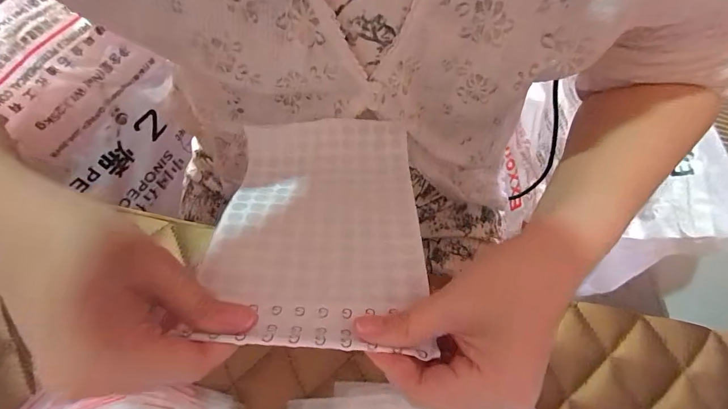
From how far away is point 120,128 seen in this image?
0.541m

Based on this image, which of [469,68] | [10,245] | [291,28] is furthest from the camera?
[469,68]

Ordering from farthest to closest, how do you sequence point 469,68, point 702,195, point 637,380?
point 702,195, point 637,380, point 469,68

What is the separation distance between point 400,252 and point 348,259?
32 mm

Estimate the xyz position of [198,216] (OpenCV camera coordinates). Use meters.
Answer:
(-0.192, 0.013, 0.433)

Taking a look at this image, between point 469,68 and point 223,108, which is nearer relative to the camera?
point 469,68

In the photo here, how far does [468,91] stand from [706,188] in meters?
0.262

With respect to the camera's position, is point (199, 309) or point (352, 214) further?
point (352, 214)

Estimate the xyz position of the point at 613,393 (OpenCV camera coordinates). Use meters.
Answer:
(0.173, 0.131, 0.259)

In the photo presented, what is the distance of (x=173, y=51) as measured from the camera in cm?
20.6

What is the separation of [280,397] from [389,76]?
0.730 feet

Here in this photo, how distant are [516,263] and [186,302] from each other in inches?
6.05

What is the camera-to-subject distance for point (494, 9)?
0.188 meters

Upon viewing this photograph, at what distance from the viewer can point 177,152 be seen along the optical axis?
643 millimetres

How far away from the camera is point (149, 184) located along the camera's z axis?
62.4cm

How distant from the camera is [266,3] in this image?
193mm

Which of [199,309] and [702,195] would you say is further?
[702,195]

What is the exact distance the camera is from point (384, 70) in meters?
0.234

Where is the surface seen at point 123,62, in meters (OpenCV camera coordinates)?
(-0.327, -0.193, 0.509)

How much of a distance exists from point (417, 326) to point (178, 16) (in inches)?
7.48

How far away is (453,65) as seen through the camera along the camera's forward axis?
23.1cm

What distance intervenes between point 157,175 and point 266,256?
0.509 meters

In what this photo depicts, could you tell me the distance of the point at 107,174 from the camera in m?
0.545
